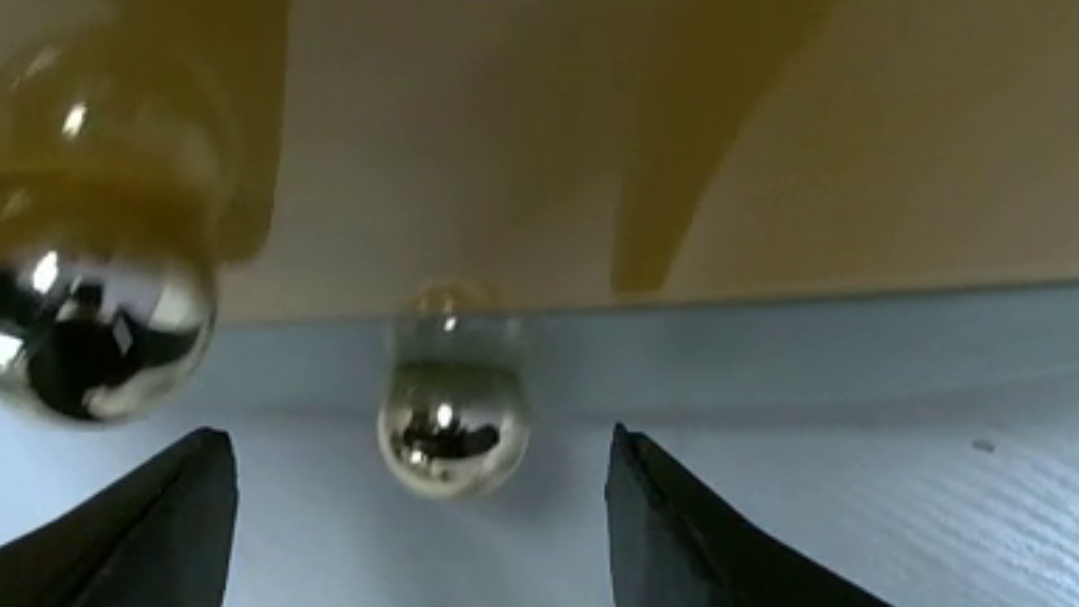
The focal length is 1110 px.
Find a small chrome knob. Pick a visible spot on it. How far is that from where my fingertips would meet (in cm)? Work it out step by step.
Where the fingertips would meet: pixel (420, 459), depth ≈ 14.9 cm
Small chrome knob: pixel (80, 263), depth ≈ 8.9 cm
Forward = object depth - fingertip depth = 8.9 - 14.9 = -6.0 cm
Right of the fingertips ≈ -2.5 cm
Down from the fingertips ≈ -2.2 cm
Straight-line distance = √(forward² + right² + down²) = √((-6.0)² + (-2.5)² + (-2.2)²) = 6.9 cm
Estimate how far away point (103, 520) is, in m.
0.108
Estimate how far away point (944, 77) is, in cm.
8.1
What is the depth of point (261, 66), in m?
0.088
